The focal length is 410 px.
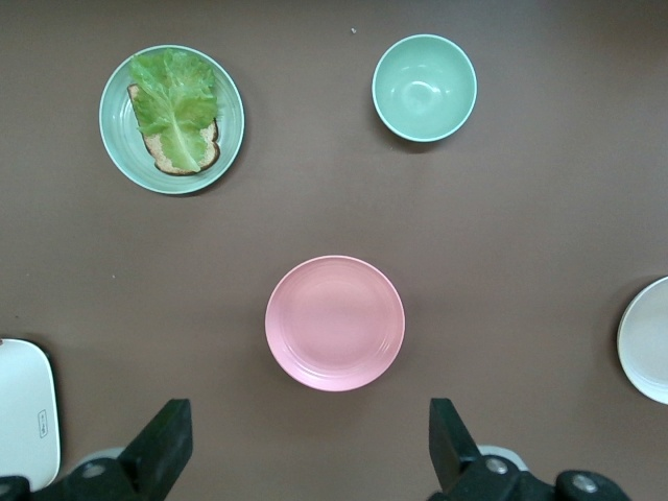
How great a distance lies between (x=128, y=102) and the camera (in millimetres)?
564

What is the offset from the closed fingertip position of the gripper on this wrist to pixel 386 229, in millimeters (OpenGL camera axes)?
(82, 100, -422)

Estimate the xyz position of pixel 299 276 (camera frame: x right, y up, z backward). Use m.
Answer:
(-0.055, -0.030, -0.584)

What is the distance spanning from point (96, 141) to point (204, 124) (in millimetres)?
164

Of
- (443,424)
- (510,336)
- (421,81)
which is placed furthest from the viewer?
(510,336)

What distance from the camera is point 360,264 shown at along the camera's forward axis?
577 mm

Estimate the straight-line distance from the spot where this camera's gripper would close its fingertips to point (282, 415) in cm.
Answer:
49.2

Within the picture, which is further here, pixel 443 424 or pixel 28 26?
pixel 28 26

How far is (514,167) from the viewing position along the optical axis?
0.575m

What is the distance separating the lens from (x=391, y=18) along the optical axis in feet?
1.831

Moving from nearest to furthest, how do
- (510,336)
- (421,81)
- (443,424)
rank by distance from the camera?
(443,424) < (421,81) < (510,336)

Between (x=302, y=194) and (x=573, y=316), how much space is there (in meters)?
0.439

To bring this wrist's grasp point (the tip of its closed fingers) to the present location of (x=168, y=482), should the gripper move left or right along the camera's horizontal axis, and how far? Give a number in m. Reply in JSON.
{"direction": "left", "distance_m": 0.044}

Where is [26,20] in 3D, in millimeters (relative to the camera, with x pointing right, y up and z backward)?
(-434, 328, -563)

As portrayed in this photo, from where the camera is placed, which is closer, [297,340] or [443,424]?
[443,424]

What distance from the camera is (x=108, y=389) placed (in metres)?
0.613

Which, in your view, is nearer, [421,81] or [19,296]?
[421,81]

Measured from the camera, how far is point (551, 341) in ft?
1.966

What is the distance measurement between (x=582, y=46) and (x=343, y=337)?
53.2cm

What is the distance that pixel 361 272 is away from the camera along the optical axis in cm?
58.4

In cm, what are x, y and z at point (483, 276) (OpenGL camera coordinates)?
(21.4, -3.1, -59.1)

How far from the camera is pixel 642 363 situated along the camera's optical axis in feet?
1.919

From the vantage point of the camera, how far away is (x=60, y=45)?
56.6 cm

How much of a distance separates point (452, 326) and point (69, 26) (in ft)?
2.277

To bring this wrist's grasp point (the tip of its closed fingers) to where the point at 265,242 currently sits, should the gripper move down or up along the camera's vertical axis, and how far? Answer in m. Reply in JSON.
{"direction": "up", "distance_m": 0.080}

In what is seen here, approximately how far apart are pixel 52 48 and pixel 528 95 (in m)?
0.674

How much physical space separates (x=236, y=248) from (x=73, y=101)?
31.2cm
